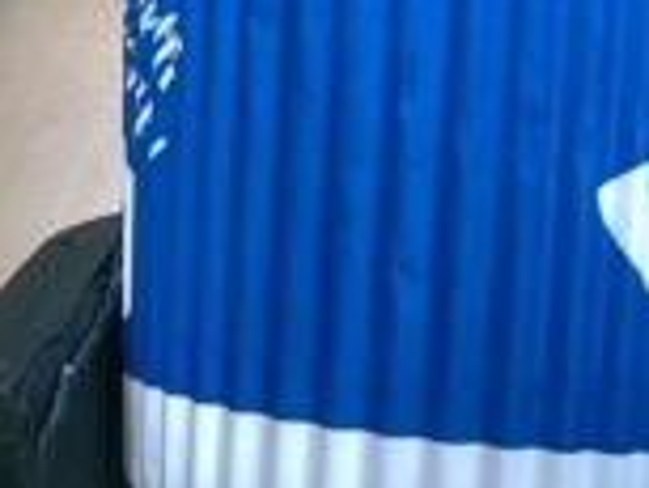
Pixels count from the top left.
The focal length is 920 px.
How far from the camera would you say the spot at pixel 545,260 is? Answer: 6.1 cm.
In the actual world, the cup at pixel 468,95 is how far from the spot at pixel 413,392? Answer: I get 2.0 cm.
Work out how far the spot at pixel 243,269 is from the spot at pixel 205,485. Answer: Estimated: 1.7 cm.
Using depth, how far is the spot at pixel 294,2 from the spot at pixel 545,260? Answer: ~2.4 cm
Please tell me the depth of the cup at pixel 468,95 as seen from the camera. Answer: It's 5.8 cm away.
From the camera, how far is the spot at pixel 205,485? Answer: Close to 7.0 cm.
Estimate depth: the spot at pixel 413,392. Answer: That's 6.3 cm.
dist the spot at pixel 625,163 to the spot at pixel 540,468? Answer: It's about 2.1 cm.
